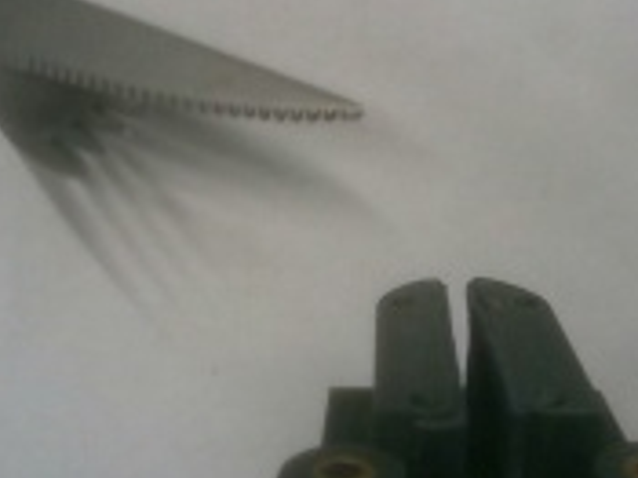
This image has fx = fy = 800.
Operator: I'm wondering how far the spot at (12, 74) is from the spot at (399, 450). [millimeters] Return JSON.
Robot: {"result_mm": 150}
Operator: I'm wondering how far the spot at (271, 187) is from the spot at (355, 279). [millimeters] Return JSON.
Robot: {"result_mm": 27}
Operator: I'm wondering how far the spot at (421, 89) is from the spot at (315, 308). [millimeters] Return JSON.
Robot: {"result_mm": 53}
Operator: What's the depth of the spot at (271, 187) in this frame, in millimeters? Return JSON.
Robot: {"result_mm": 164}
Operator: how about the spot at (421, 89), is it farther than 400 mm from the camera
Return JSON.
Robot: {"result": false}
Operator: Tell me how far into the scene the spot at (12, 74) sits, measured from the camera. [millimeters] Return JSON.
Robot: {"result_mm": 187}
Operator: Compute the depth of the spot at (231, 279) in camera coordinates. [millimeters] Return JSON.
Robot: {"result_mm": 156}
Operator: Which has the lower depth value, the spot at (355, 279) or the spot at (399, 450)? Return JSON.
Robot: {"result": "spot at (399, 450)"}
